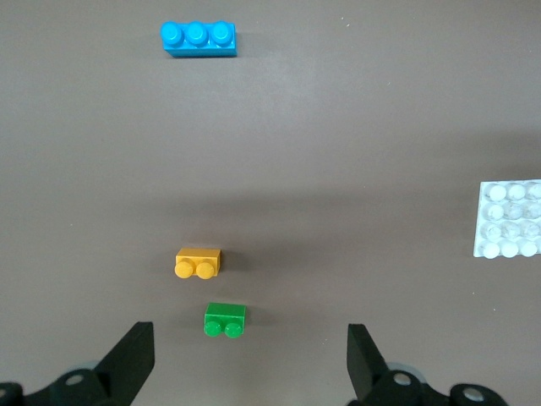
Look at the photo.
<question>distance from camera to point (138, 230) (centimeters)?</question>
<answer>52</answer>
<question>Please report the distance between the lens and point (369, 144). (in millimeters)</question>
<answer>504</answer>
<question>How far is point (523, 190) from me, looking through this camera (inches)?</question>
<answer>20</answer>
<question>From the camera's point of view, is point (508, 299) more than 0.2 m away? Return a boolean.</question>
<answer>true</answer>
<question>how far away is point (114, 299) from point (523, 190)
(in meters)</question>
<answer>0.68</answer>
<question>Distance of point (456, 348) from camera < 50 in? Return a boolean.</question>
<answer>true</answer>
